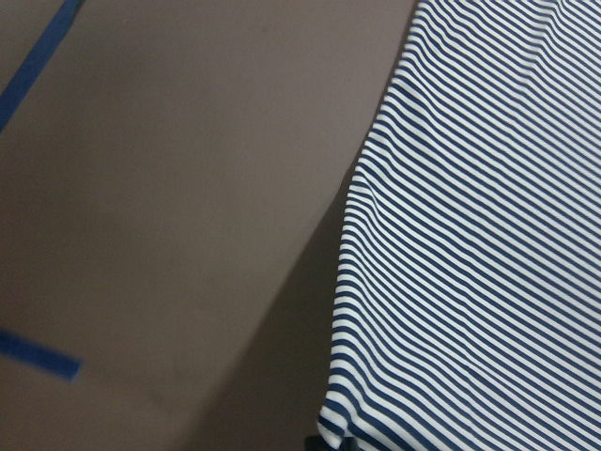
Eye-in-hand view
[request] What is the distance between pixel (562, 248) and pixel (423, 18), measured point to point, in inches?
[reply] Approx. 6.7 in
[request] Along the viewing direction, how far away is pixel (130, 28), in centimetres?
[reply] Approx. 24.1 cm
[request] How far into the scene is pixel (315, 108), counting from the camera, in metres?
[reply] Approx. 0.254 m
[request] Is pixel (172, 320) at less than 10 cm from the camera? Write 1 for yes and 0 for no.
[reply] 0
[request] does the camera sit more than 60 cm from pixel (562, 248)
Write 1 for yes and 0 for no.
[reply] 0
